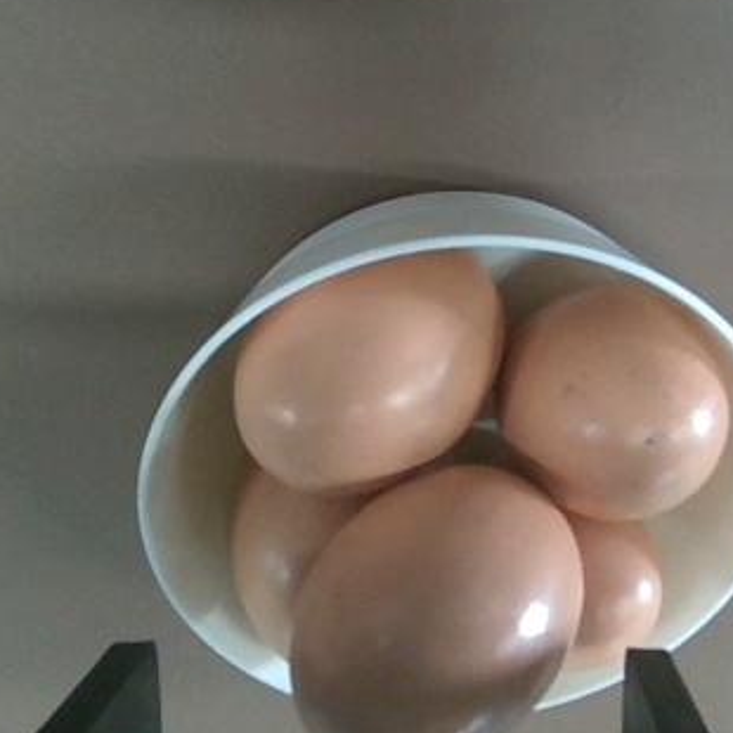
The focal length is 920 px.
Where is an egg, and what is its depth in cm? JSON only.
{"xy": [433, 613], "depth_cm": 14.4}
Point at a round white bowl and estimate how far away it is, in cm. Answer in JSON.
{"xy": [180, 452], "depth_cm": 16.4}
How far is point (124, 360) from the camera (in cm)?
19.6
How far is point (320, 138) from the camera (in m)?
0.17
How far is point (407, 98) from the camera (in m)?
0.17
